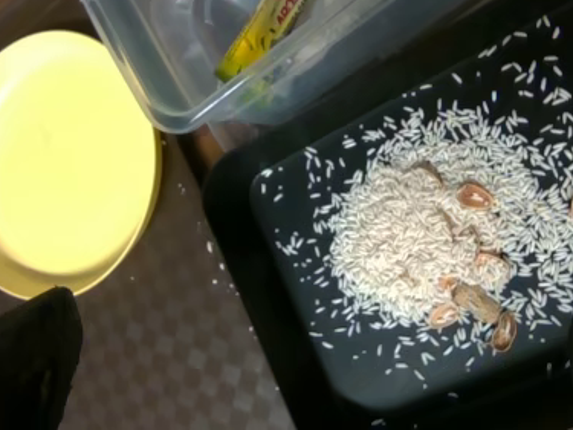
(1) In gripper coordinates, how is the brown tray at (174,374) offset from the fingertips, in millimeters? Roughly is fine. Positive means left and down and forward.
Solution: 93, 190, 157
(2) How far are the pincers' tips from the yellow plate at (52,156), in millimeters? Roughly is fine.
Solution: 326
